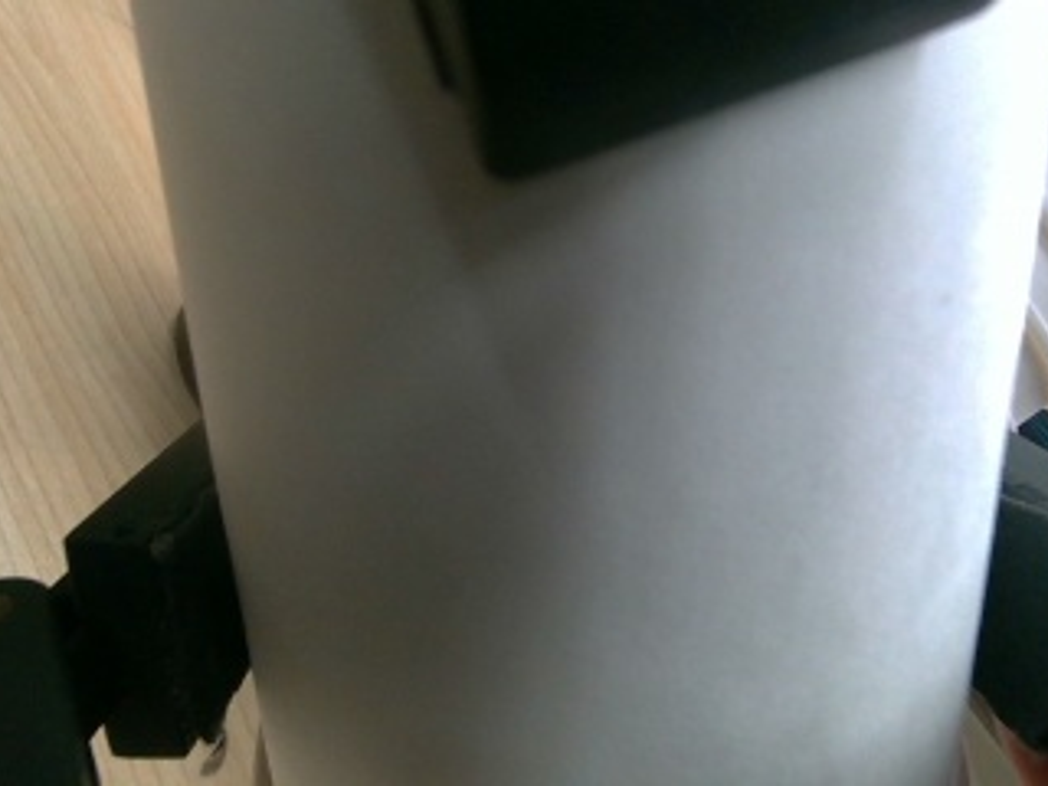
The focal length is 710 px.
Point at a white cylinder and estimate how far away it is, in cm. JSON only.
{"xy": [607, 391], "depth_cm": 4.7}
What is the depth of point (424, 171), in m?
0.04
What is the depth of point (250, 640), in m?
0.07
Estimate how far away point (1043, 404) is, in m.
0.16
